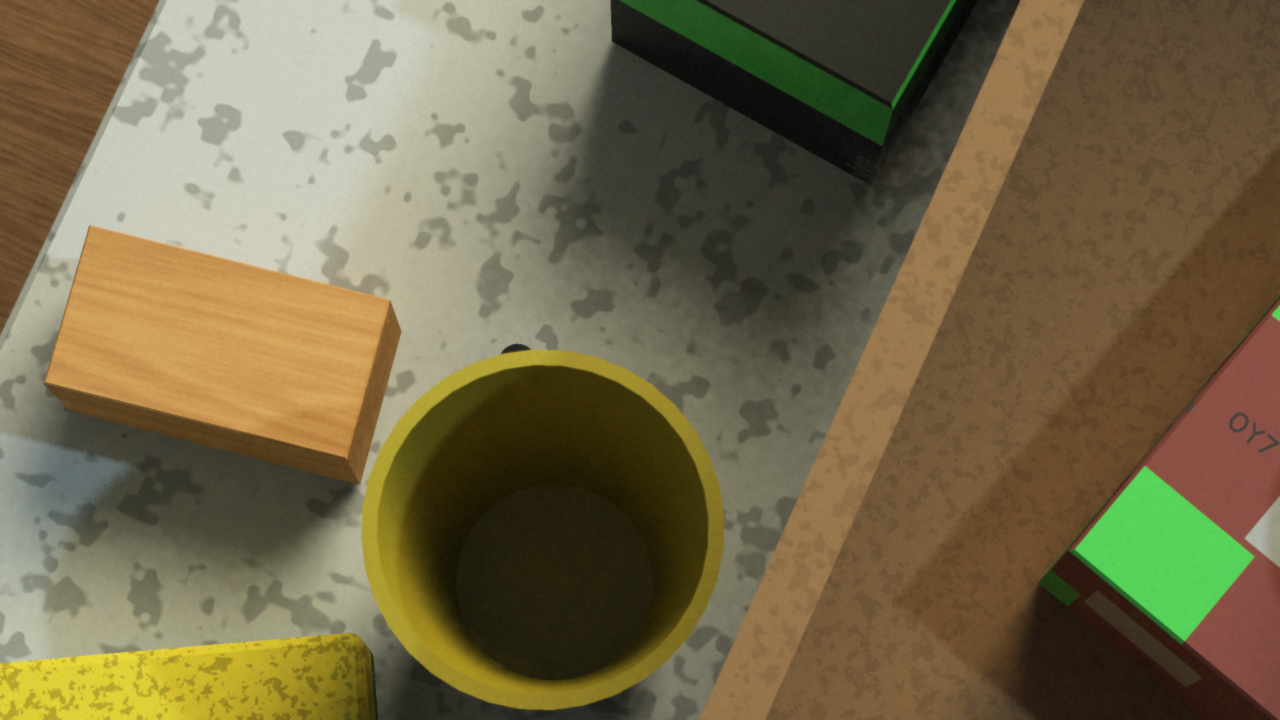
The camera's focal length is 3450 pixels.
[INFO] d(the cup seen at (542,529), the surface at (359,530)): 4 cm
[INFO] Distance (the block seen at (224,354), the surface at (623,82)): 11 cm
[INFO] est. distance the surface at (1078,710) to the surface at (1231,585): 6 cm
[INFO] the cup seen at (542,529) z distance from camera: 74 cm
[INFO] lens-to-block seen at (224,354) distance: 71 cm
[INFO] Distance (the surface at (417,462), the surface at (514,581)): 7 cm
